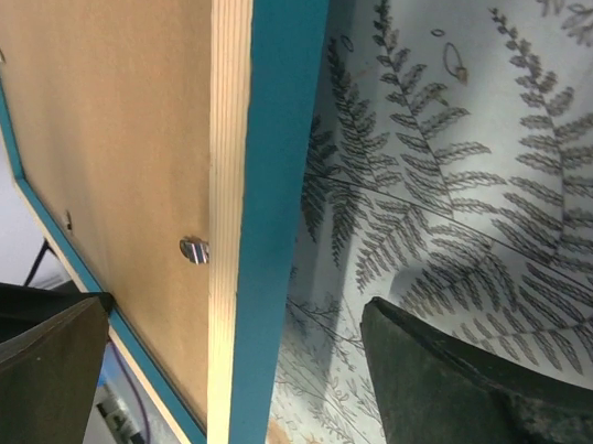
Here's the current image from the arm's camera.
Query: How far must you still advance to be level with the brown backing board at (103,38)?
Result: The brown backing board at (103,38): 11.4 centimeters.
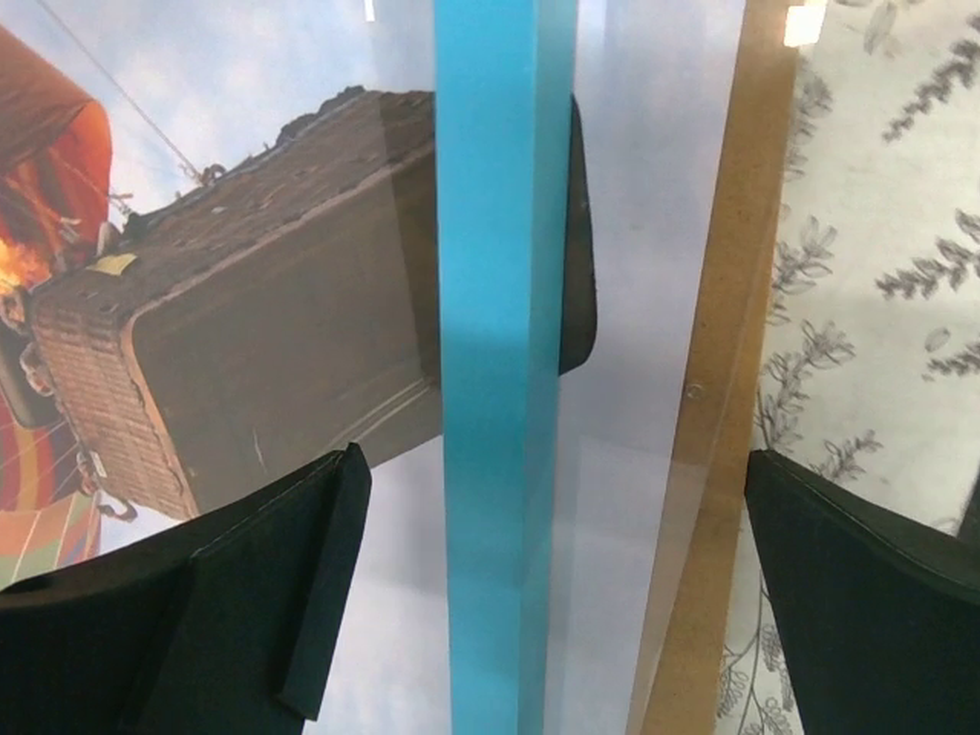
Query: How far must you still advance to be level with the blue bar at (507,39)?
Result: The blue bar: 3.3 centimeters.
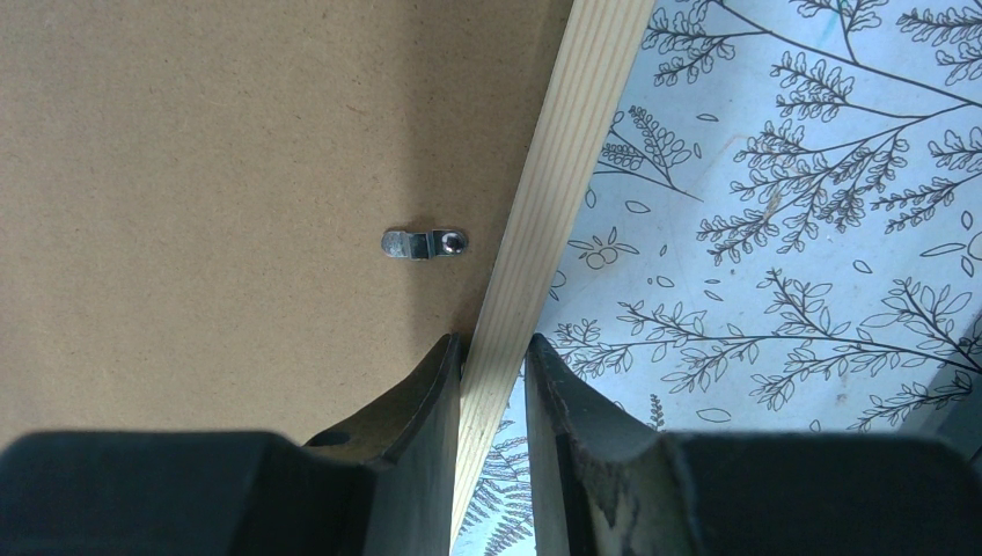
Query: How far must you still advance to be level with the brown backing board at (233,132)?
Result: The brown backing board at (233,132): 3.4 centimeters.
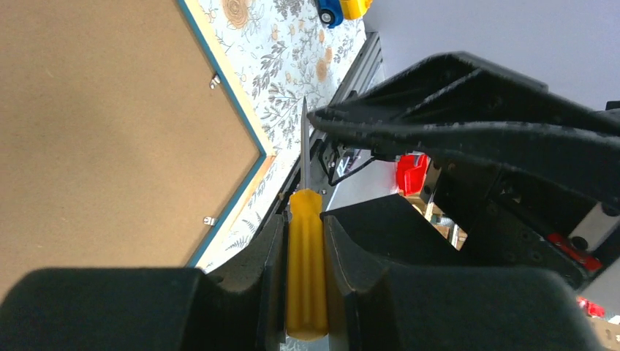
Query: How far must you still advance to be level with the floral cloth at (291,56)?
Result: The floral cloth: 35.4 centimeters.
